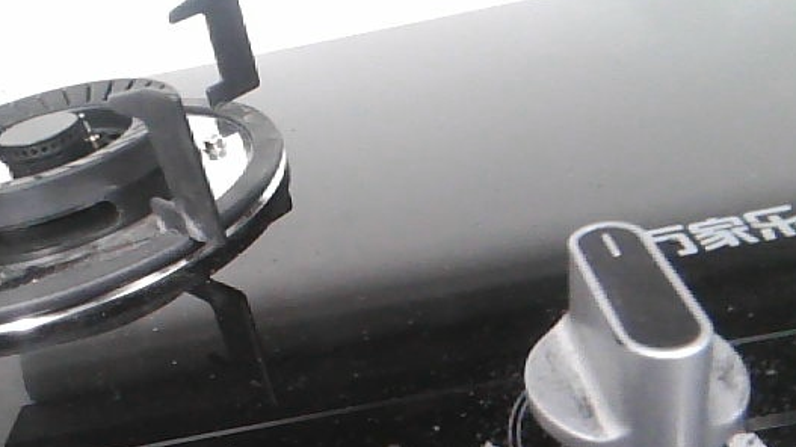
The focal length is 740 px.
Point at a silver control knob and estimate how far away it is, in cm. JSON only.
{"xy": [635, 382], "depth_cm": 12.8}
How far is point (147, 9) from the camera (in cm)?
57.4
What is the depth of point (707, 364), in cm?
12.3
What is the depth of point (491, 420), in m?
0.171
